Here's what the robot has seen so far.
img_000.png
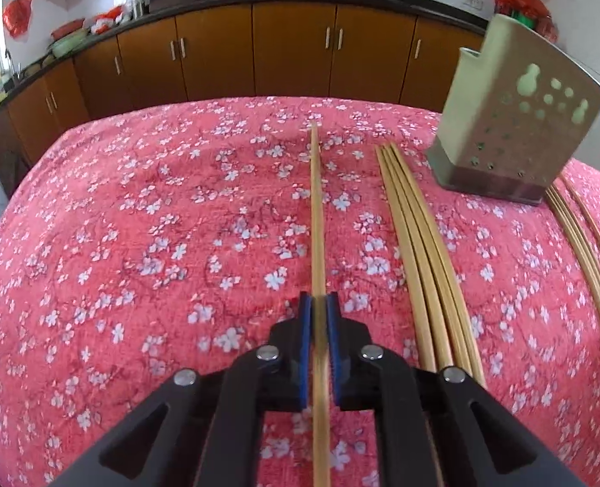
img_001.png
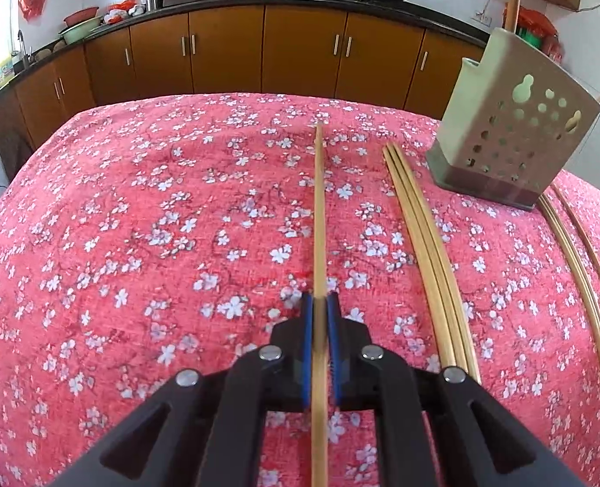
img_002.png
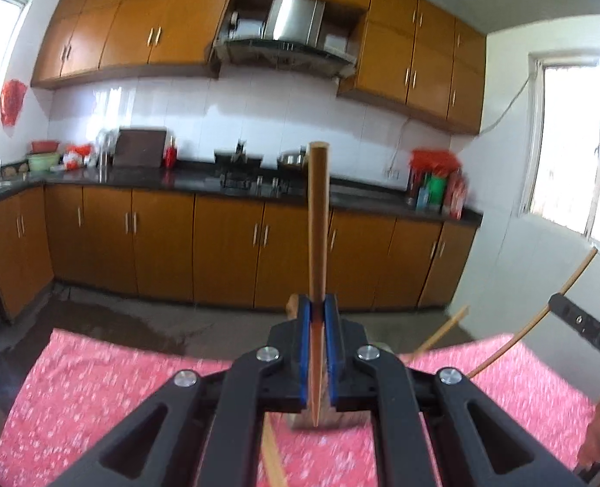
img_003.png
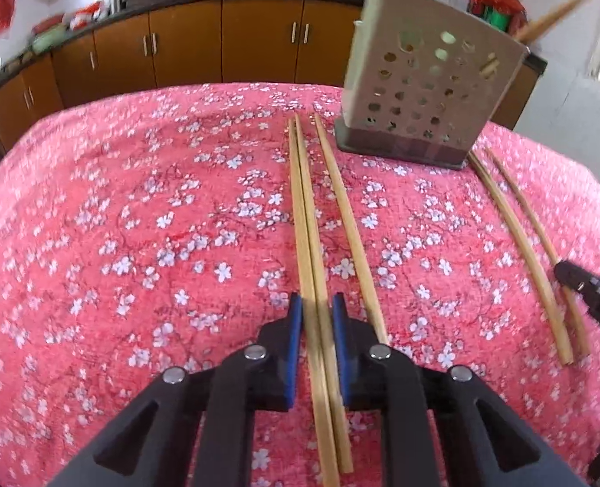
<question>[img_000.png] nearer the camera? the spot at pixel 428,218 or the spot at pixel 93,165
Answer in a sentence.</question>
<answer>The spot at pixel 428,218 is the nearer one.</answer>
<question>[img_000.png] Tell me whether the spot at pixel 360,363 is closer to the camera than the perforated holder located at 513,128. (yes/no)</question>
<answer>Yes</answer>
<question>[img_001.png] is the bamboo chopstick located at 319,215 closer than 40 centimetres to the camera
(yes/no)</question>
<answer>Yes</answer>
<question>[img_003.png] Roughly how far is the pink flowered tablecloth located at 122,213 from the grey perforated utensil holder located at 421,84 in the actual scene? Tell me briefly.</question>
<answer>Estimated: 23.1 centimetres.</answer>
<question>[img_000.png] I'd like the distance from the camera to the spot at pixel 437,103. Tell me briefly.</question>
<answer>Estimated at 118.0 centimetres.</answer>
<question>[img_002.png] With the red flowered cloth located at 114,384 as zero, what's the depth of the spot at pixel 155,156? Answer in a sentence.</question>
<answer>The spot at pixel 155,156 is farther by 130.9 centimetres.</answer>
